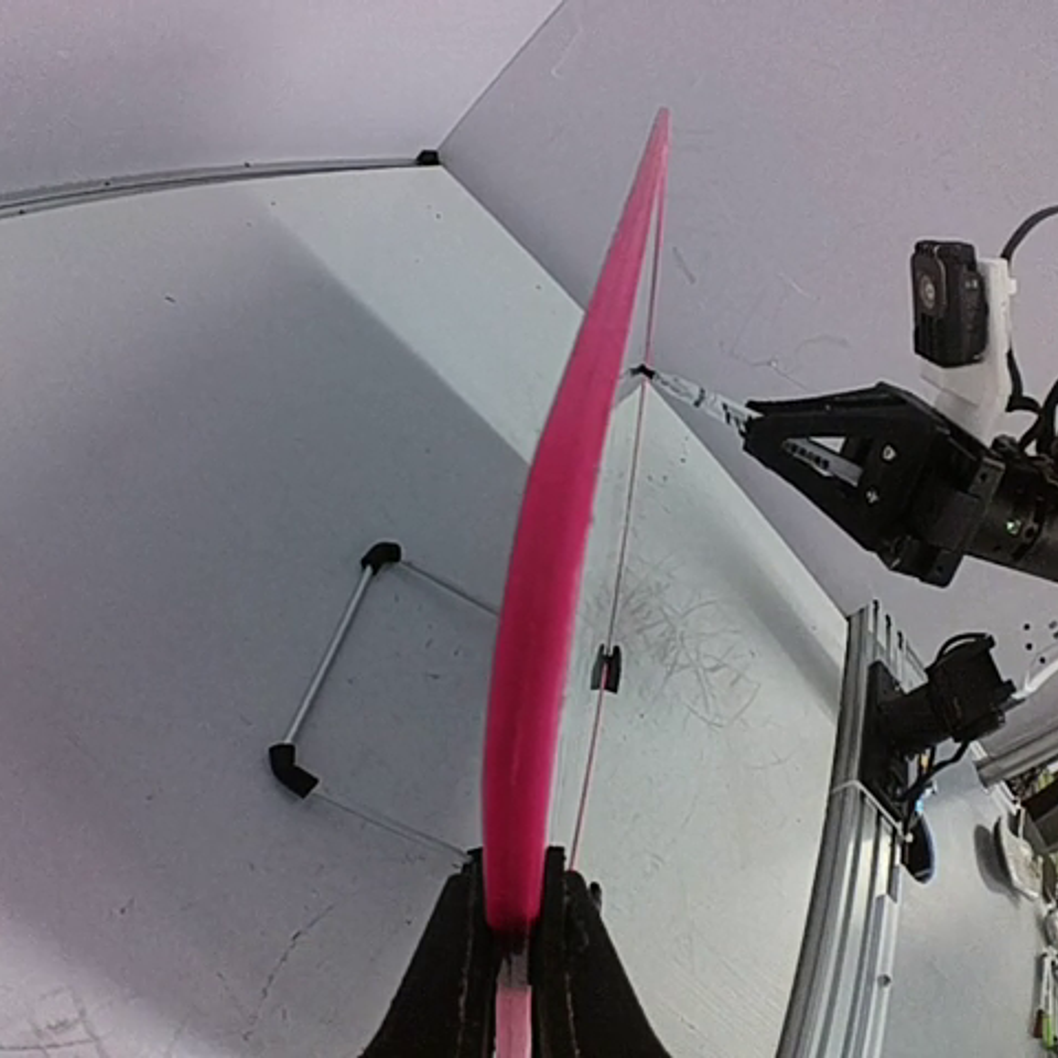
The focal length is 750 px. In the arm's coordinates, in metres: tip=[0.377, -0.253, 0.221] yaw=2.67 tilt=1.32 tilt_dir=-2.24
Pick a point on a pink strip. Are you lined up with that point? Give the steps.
Pink strip: at (527, 671)
Where the gripper would land, going straight down: (162, 1000)
Offset right in the picture ≈ -0.026 m, after correcting for the viewing angle (in raw pixels, the point is right of the landing spot)
Offset up in the picture ≈ 0.008 m
Picture right, in the arm's axes = (cos(yaw), sin(yaw)) = (cos(2.67), sin(2.67)) = (-0.891, 0.454)
Picture up, in the arm's axes = (-sin(yaw), cos(yaw)) = (-0.454, -0.891)
Move = offset right · picture right + offset up · picture up = -0.026 · (-0.891, 0.454) + 0.008 · (-0.454, -0.891) = (0.020, -0.019) m
Goal = tip + move = (0.377, -0.253) + (0.020, -0.019) = (0.397, -0.272) m
Length of the move = √(0.020² + (-0.019)²) = 0.028 m
Lined up (within 0.02 m)? 0.028 ≥ 0.02, so no
